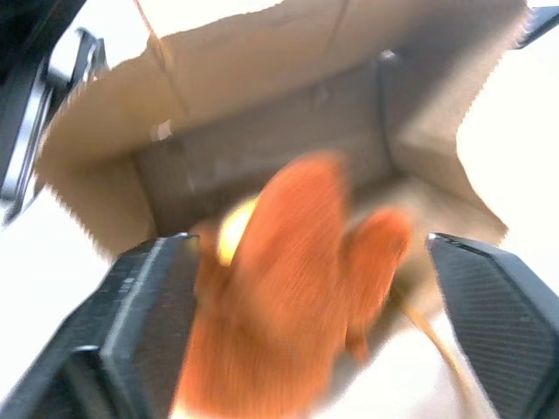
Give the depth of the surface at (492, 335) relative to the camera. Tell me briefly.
I'd say 0.074 meters.
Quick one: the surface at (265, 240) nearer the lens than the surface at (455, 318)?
No.
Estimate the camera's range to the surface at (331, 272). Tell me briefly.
Estimated at 0.128 meters.
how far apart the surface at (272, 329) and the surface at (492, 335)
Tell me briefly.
About 0.067 meters.
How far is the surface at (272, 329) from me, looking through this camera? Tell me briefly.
I'd say 0.119 meters.
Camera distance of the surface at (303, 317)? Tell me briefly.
0.123 meters.
